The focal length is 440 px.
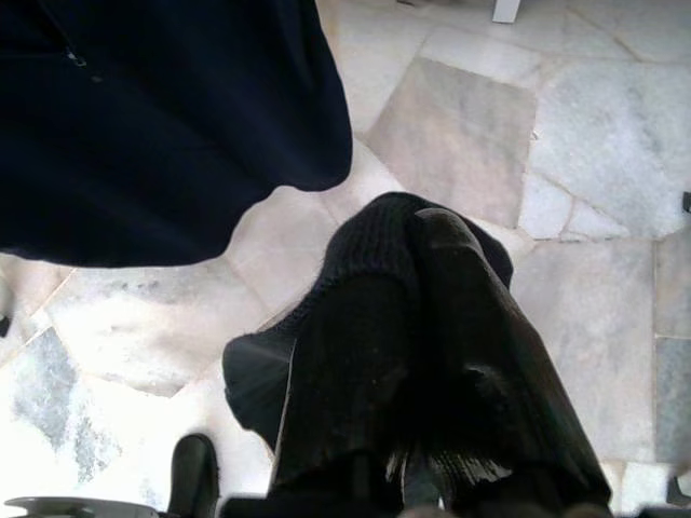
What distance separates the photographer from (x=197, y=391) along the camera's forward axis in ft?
2.150

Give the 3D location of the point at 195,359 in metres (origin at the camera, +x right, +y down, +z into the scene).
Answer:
(-0.232, 0.164, 0.672)

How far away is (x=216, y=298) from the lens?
70.1cm

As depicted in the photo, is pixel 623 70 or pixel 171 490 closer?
pixel 171 490

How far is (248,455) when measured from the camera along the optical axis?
614mm

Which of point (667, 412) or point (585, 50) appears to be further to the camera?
point (585, 50)

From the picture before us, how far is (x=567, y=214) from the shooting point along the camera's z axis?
26.51 inches

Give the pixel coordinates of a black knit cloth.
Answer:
[369,244]

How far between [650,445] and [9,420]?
0.943 m

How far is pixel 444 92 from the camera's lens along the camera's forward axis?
767 mm

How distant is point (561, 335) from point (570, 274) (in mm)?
92

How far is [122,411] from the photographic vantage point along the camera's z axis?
66.3 centimetres

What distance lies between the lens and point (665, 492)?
556mm

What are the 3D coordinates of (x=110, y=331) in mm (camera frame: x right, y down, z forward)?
(-385, 127, 709)

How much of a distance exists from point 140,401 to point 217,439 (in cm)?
13.9

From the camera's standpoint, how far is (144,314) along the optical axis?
2.327 ft

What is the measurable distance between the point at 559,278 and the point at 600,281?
0.189 ft
